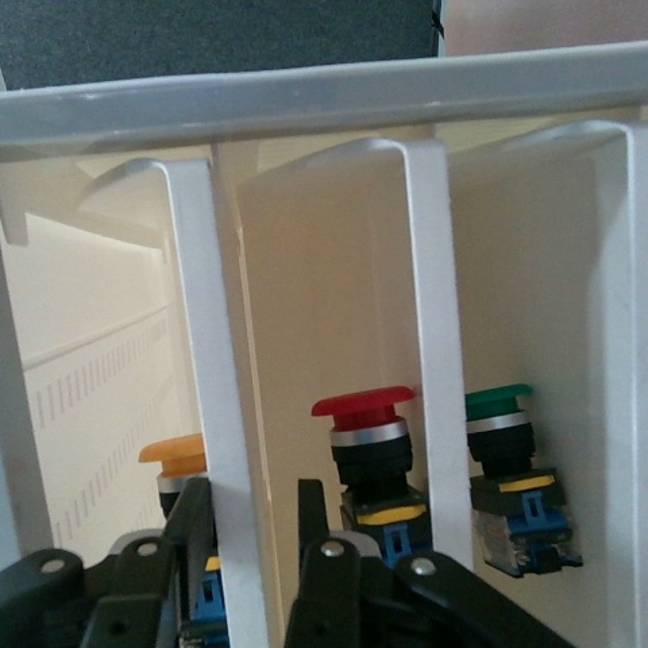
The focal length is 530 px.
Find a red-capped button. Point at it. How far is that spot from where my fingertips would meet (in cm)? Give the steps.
Where the fingertips would meet: at (253, 527), depth ~ 16.4 cm
Red-capped button: at (358, 411), depth ~ 18.8 cm
Forward = object depth - fingertip depth = 18.8 - 16.4 = 2.4 cm
Right of the fingertips ~ 3.6 cm
Down from the fingertips ~ -3.3 cm
Total distance = sqrt(forward**2 + right**2 + down**2) = sqrt(2.4**2 + 3.6**2 + (-3.3)**2) = 5.4 cm
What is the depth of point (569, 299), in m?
0.200
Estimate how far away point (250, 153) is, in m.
0.150
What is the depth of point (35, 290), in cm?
18.6
